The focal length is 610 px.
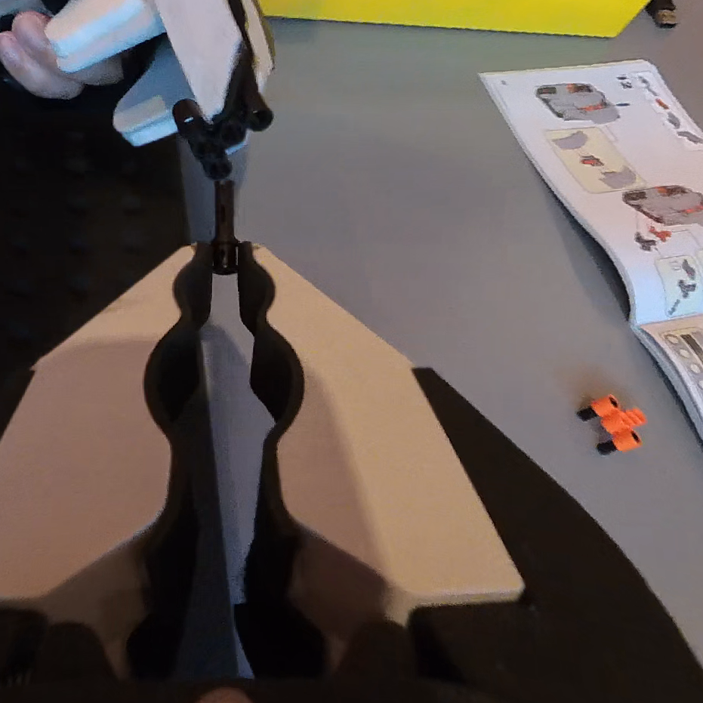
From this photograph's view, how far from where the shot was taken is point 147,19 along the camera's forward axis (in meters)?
0.162

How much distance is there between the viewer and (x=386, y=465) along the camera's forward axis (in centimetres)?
8.3

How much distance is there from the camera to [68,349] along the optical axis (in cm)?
9.3

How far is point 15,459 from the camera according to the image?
0.243 feet

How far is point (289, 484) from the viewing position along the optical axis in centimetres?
7.8

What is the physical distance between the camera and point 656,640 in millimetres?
70

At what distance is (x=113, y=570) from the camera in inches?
2.57

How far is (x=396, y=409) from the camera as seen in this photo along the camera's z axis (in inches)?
3.61
